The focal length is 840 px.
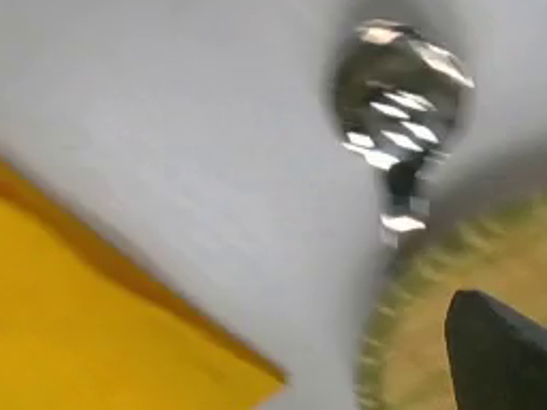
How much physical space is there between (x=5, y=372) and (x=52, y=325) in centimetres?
4.2

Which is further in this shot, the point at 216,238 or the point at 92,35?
the point at 216,238

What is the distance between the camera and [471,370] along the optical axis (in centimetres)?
13.7

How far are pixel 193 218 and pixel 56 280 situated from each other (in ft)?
0.22

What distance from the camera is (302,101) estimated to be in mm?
269

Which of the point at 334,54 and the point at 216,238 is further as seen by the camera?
the point at 216,238

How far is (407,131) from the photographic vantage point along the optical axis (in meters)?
0.25

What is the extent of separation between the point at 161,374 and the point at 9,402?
0.258 feet

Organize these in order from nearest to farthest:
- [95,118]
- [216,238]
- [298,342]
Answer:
1. [95,118]
2. [216,238]
3. [298,342]

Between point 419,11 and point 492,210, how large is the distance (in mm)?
65

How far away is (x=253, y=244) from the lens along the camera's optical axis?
1.001 feet

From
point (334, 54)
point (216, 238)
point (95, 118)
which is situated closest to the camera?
point (334, 54)

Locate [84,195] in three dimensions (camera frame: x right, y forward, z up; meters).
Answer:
(-0.069, 0.302, 0.003)

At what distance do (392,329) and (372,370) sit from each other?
0.060 ft

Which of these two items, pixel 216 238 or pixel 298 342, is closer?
pixel 216 238

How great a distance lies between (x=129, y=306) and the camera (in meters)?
0.33

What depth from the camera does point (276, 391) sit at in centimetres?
34.9

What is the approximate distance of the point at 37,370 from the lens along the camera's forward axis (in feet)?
1.18

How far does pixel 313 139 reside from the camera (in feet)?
0.91

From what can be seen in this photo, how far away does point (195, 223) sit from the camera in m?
0.30

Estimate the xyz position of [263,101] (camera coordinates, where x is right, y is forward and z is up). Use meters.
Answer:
(-0.003, 0.271, 0.033)

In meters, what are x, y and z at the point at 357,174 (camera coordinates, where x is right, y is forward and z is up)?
(0.028, 0.282, 0.010)

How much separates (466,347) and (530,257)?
144 mm
